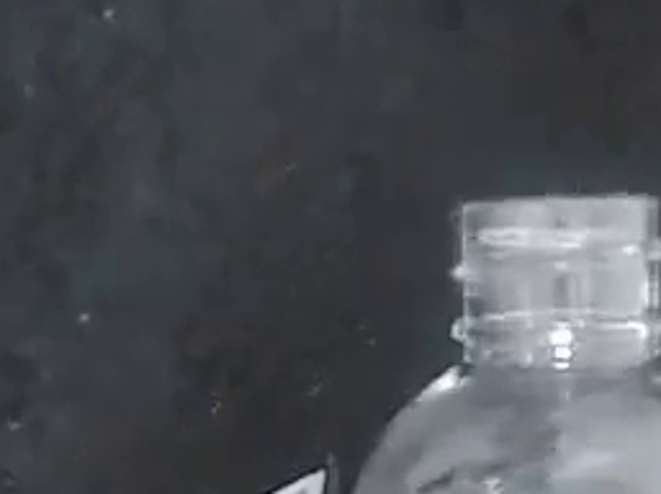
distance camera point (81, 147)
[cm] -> 13.0 centimetres
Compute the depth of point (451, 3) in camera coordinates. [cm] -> 14.4 centimetres
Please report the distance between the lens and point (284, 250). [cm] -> 13.5 centimetres
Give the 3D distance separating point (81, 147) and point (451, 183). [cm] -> 4.3 centimetres
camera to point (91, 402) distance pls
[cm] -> 12.8 centimetres
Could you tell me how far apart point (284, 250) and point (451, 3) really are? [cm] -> 3.7 centimetres
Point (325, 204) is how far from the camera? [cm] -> 13.7 centimetres
